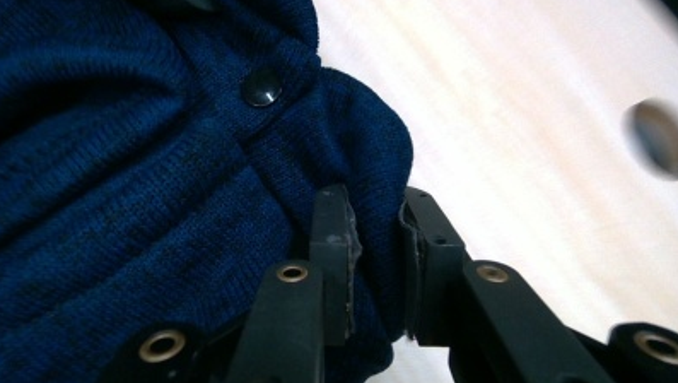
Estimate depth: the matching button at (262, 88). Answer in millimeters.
91 millimeters

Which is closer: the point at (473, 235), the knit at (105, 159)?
The knit at (105, 159)

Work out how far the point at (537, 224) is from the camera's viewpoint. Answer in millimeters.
180 millimeters

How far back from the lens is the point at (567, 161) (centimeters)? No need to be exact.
20 centimeters

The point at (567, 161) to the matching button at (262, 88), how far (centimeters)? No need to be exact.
18 centimeters

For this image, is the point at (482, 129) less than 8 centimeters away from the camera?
No

